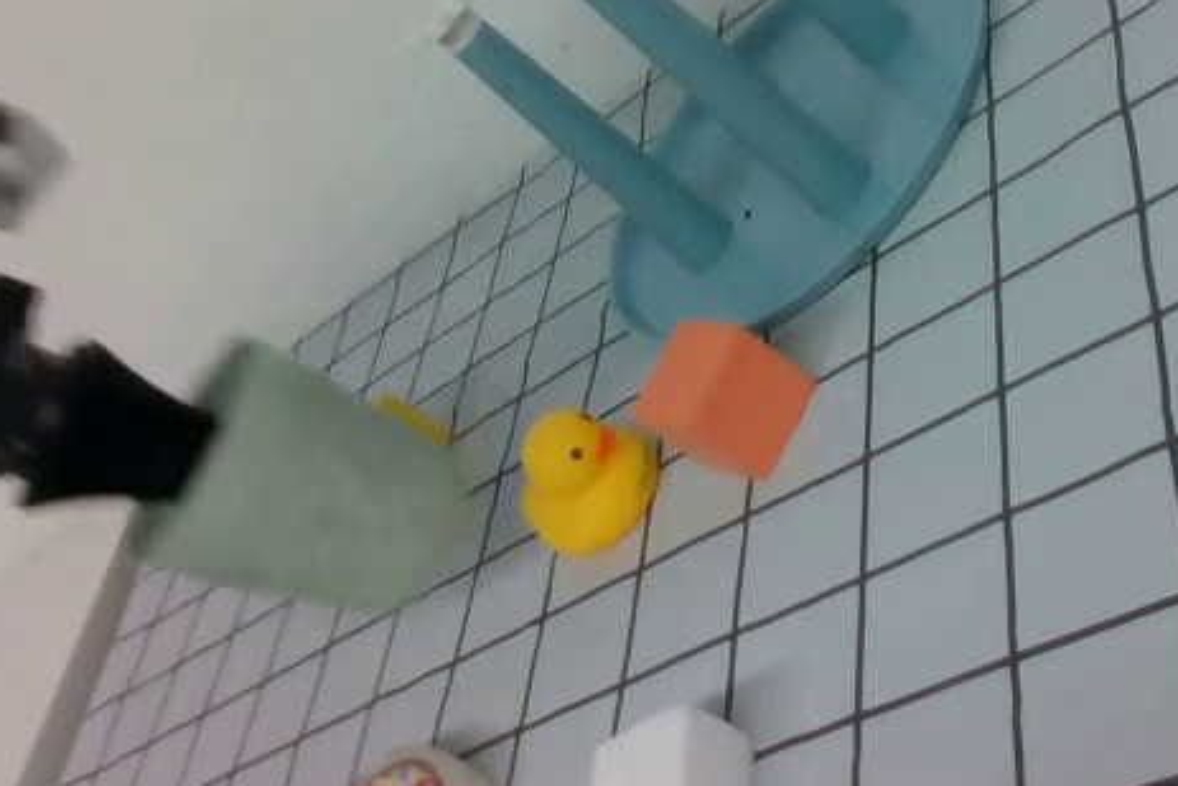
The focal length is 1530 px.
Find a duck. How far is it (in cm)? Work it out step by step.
Location: (591, 469)
Endpoints: (590, 418), (590, 553)
Apparent size = 553 − 418 = 135 px
Physical size ≈ 4.0 cm
Depth = focal length × physical size / apparent size = 1530 × 4.0 / 135 = 45.3 cm
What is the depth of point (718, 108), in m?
0.453
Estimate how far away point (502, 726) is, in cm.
44.6
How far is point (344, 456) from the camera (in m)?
0.460
